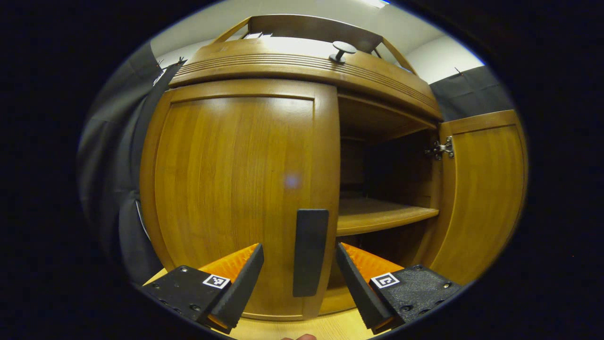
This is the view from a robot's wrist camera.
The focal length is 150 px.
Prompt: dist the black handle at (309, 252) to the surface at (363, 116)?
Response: 270 mm

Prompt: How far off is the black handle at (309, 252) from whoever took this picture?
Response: 143 mm

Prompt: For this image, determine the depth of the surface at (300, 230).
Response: 144 mm

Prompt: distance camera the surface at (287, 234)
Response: 159 mm

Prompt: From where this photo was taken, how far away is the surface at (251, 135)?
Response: 157 mm

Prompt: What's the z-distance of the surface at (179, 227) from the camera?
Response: 136 mm

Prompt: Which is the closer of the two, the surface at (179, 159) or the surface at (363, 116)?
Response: The surface at (179, 159)

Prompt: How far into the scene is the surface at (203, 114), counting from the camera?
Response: 145 mm

